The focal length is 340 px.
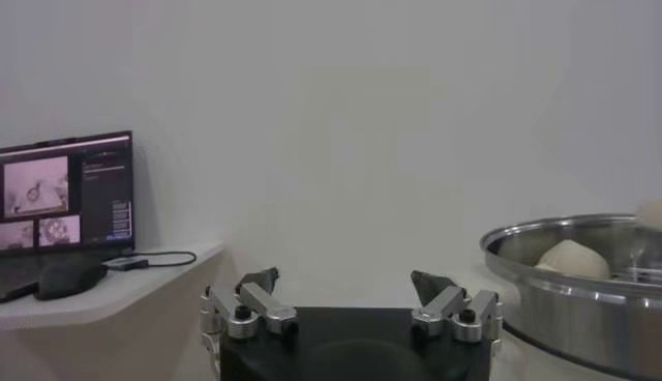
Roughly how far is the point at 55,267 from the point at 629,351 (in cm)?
63.9

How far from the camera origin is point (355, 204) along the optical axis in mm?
683

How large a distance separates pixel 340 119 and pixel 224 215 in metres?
0.31

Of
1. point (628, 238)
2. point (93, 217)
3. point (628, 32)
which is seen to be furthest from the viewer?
point (93, 217)

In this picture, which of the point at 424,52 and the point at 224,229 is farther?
the point at 224,229

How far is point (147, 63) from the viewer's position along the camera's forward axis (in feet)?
2.37

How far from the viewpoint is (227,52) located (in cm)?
70.0

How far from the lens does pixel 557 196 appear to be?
63.6 centimetres

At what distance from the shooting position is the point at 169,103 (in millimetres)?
721

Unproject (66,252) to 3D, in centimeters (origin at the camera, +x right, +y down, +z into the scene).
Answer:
(-55.0, 12.4, 69.6)

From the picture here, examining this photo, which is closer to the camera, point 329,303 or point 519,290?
point 519,290

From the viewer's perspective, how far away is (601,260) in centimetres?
41.6

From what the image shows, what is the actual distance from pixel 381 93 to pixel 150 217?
1.828ft

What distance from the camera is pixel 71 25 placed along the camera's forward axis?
742 millimetres

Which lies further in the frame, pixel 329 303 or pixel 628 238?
pixel 329 303

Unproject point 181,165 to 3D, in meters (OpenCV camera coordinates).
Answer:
(-0.323, -0.057, 0.724)

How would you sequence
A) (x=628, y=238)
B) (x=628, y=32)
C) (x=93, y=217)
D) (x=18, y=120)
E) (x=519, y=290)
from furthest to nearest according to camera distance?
1. (x=18, y=120)
2. (x=93, y=217)
3. (x=628, y=32)
4. (x=628, y=238)
5. (x=519, y=290)

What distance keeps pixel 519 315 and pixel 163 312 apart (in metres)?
0.72

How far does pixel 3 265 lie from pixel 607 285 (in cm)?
98.6

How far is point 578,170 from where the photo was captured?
0.63 meters

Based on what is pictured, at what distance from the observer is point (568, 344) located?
0.28 metres

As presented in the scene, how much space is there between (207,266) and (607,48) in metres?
0.89

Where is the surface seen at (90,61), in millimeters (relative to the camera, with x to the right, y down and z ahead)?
(-533, -286, 740)
